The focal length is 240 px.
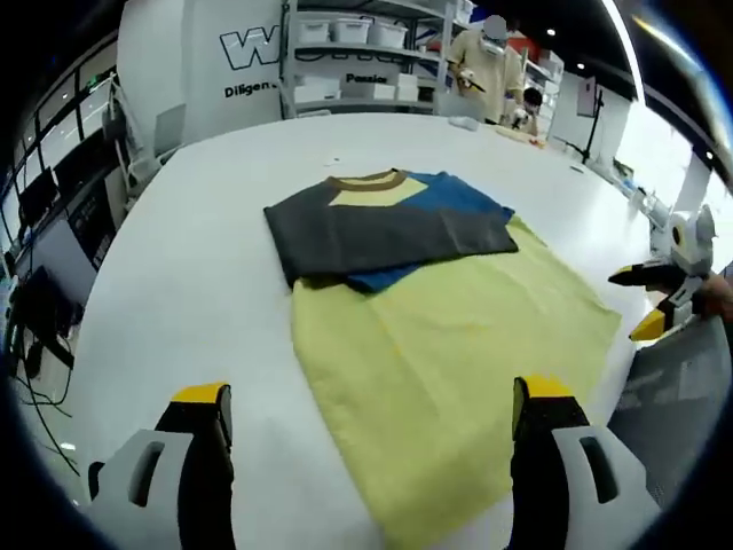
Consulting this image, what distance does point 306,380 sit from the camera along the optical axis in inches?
6.29

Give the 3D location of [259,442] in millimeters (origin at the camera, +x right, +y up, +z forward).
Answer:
(-76, -114, 123)

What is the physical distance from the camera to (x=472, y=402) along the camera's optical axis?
0.151m

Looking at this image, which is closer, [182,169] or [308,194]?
[308,194]

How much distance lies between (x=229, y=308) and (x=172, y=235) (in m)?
0.197

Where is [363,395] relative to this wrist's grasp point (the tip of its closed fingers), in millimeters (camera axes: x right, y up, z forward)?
(-3, -34, 30)

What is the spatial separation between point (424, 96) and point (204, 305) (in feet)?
9.842

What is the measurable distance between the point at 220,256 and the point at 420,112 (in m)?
3.081

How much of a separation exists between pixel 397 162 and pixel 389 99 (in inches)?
81.58

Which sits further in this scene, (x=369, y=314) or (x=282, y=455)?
(x=369, y=314)

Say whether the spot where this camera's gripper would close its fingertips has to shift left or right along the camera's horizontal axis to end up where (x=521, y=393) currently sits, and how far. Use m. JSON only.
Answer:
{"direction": "right", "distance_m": 0.068}

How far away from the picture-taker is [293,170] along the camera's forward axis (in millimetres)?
405

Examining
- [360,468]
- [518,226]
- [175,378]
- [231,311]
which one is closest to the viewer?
[360,468]

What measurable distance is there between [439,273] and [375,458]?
17.8 cm

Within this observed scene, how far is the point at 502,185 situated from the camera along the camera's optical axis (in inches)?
17.42

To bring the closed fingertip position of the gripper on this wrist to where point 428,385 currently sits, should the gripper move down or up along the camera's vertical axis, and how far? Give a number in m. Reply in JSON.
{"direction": "down", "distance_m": 0.030}

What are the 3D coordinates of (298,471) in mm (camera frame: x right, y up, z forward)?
(-48, -127, 113)

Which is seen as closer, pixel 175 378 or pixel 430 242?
pixel 175 378

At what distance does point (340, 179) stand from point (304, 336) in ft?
0.906

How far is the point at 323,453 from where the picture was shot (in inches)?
4.92

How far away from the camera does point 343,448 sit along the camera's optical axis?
5.03 inches

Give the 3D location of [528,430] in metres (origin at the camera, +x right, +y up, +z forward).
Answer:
(0.057, -0.057, 0.062)

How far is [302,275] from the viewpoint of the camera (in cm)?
21.4

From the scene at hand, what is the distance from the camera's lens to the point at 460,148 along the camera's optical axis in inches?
23.82

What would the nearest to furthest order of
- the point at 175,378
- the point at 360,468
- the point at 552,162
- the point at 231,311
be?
the point at 360,468
the point at 175,378
the point at 231,311
the point at 552,162

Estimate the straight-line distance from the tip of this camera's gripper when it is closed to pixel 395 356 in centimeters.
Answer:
5.6

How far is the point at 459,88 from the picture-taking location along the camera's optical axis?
1166 millimetres
